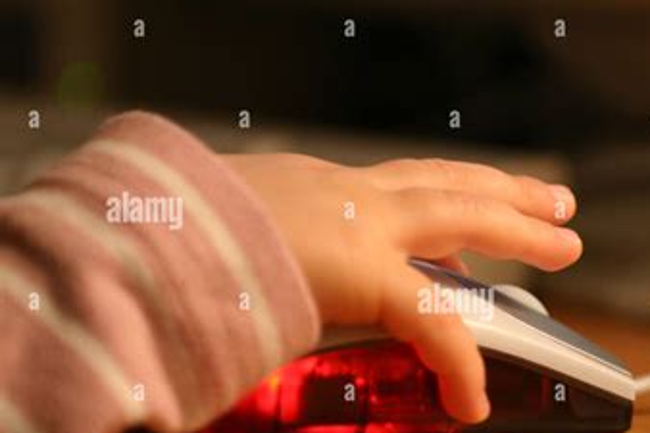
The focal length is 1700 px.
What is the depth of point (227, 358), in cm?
39.3
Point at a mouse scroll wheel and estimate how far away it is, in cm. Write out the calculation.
Location: (522, 297)
Edge pixels: (497, 285), (547, 310)
Size in the image = sqrt((547 - 497)**2 + (310 - 285)**2) = 56 px
True size ~ 1.5 cm
Distance from the camera = focal length * true size / size in the image = 1700 * 1.5 / 56 = 45.5 cm
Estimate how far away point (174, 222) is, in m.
0.392
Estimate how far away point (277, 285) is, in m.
0.397
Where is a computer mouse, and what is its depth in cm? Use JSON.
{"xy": [408, 395], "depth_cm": 43.6}
